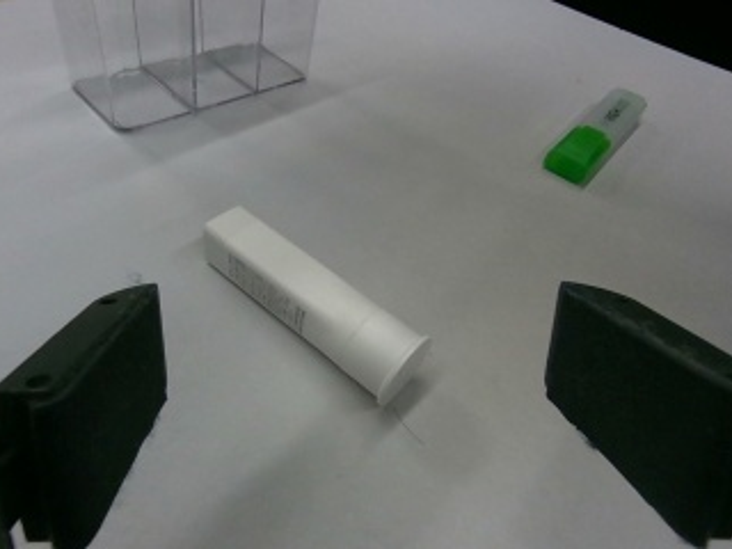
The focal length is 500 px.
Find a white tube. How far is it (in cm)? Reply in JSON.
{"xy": [314, 303], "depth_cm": 16.1}
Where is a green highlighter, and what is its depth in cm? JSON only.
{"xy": [593, 138], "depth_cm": 27.9}
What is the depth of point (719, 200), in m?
0.28
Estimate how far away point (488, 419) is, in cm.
16.4
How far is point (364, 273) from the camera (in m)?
0.20
